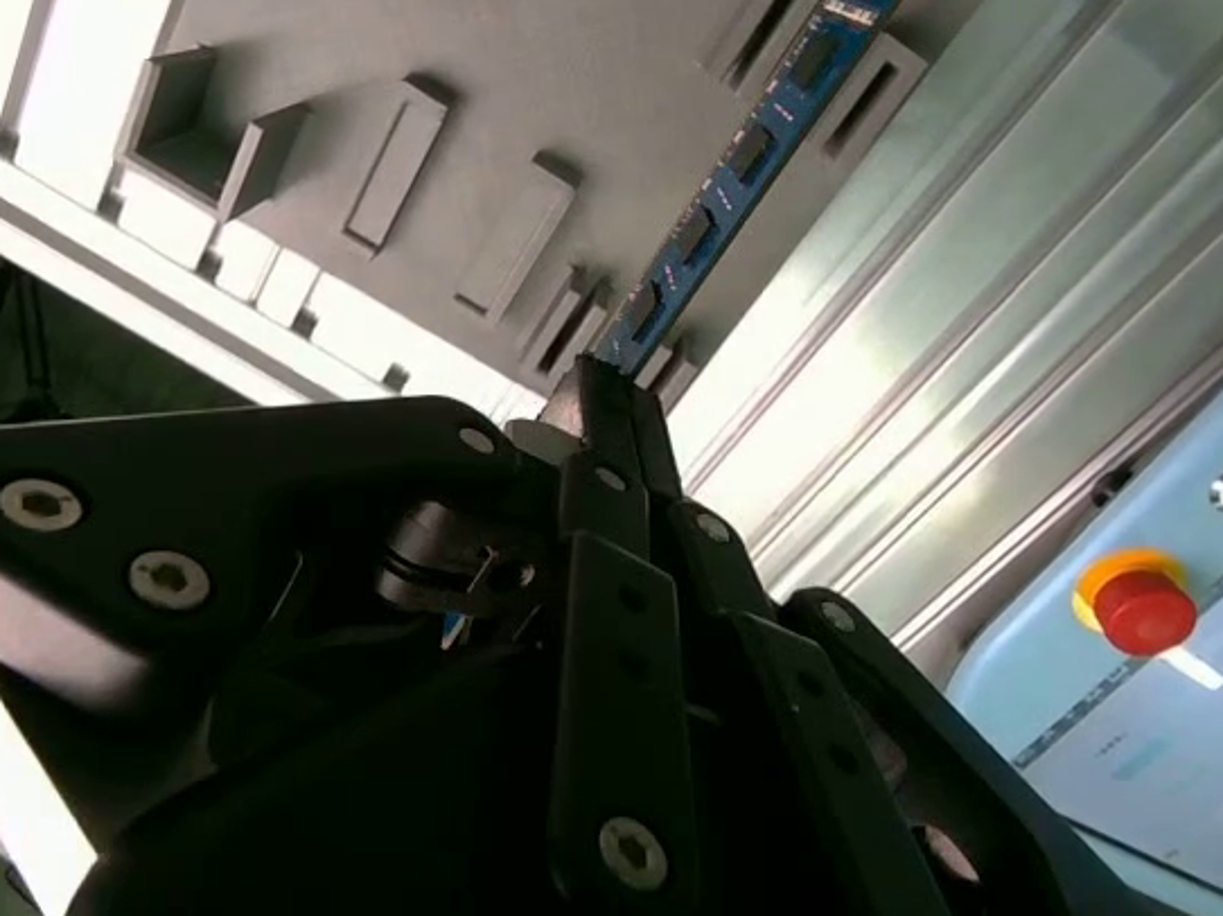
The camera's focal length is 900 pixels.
[request] Let me know the length of the grey slot block at [524, 231].
[1] 2.2 inches [2] 3.7 inches [3] 1.3 inches
[reply] 1
[request] need width of the grey slot block at [524, 231]
[1] 0.3 inches [2] 0.2 inches [3] 0.8 inches [4] 1.6 inches
[reply] 3
